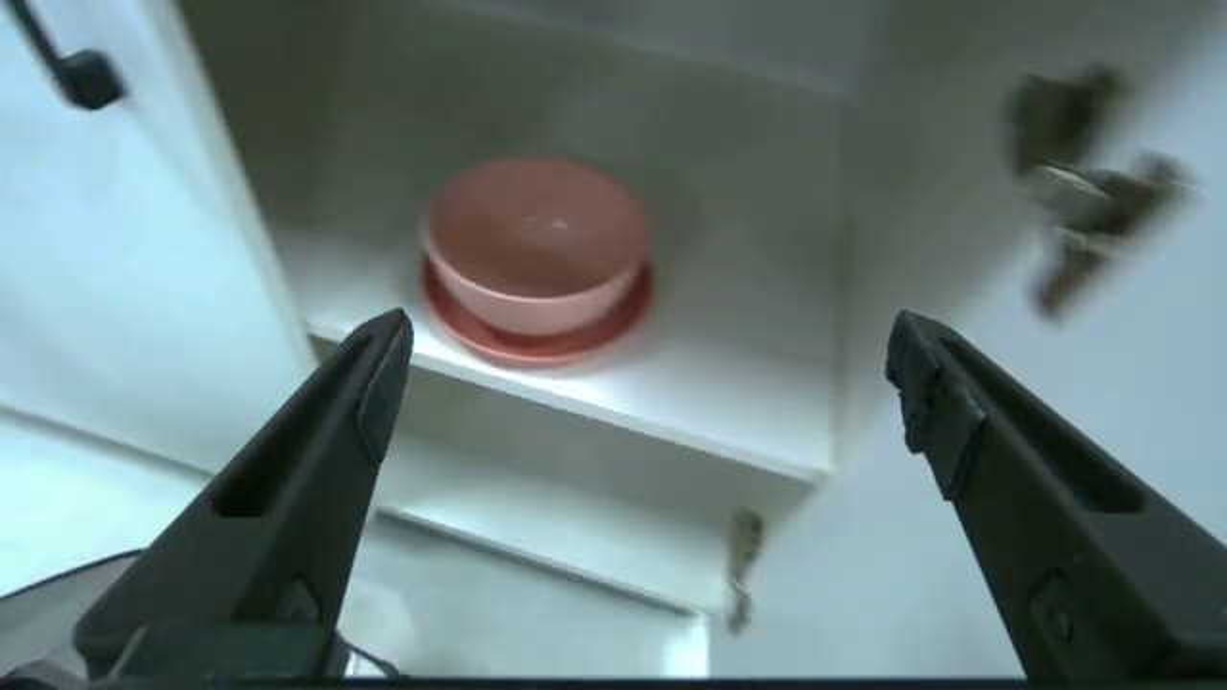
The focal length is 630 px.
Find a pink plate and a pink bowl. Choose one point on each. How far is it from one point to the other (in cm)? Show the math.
Pink plate: pixel (522, 351), depth ~ 40.2 cm
Pink bowl: pixel (533, 240), depth ~ 44.0 cm
Difference in the image plane ~ 7.8 cm
Depth difference = 44.0 - 40.2 = 3.8 cm
Total distance = sqrt(difference in the image plane**2 + depth difference**2) = sqrt(7.8**2 + 3.8**2) = 8.7 cm
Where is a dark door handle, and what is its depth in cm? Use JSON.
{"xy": [83, 73], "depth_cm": 26.7}
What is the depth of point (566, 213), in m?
0.437
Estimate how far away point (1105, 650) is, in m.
0.068
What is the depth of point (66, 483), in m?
0.727
